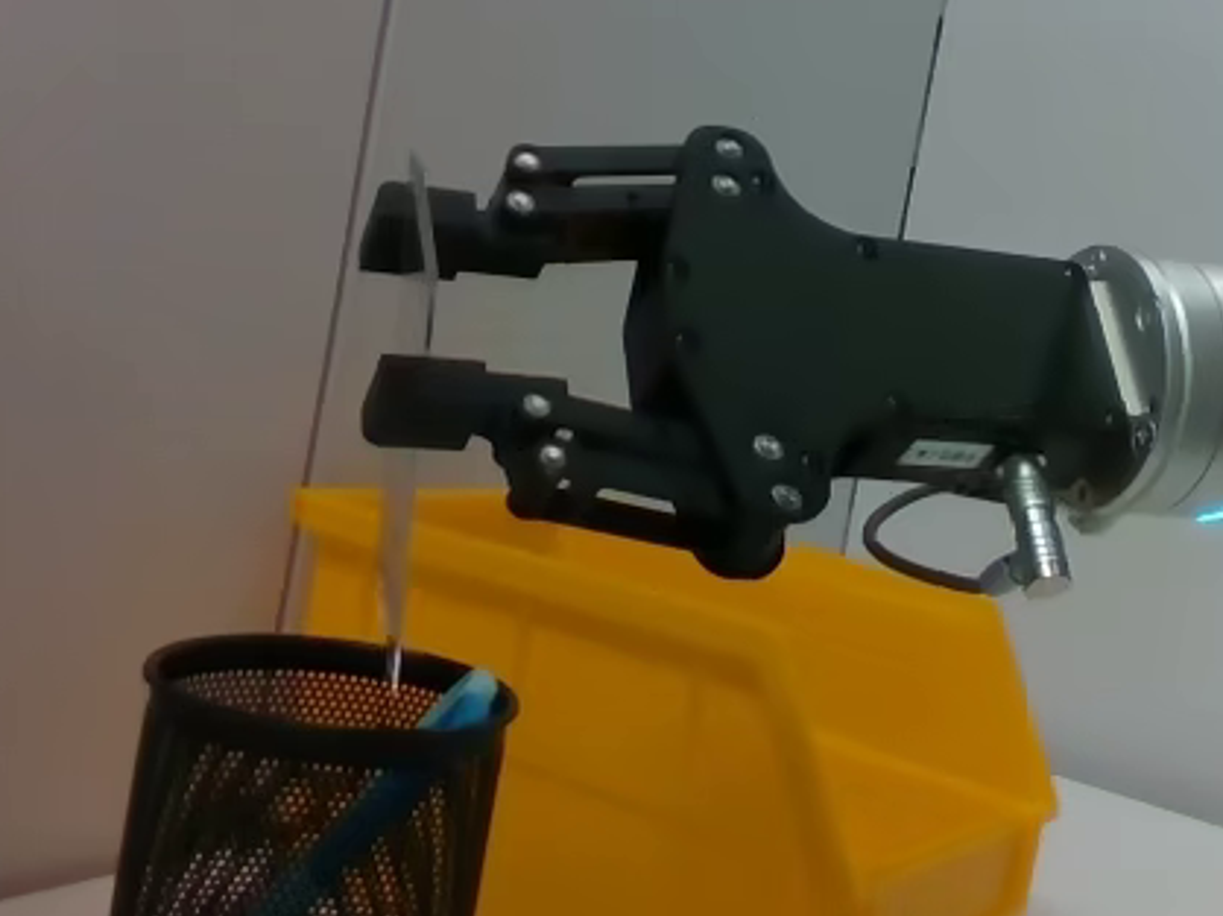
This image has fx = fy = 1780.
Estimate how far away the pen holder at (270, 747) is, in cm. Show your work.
Actual size ~ 7.6 cm
Opposite edges: (123, 834), (479, 886)
Size in pixels = sqrt((479 - 123)**2 + (886 - 834)**2) = 360 px
Depth = focal length * actual size / size in pixels = 1780 * 7.6 / 360 = 37.6 cm
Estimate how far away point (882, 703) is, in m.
0.603
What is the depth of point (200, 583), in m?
0.561
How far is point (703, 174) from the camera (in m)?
0.345
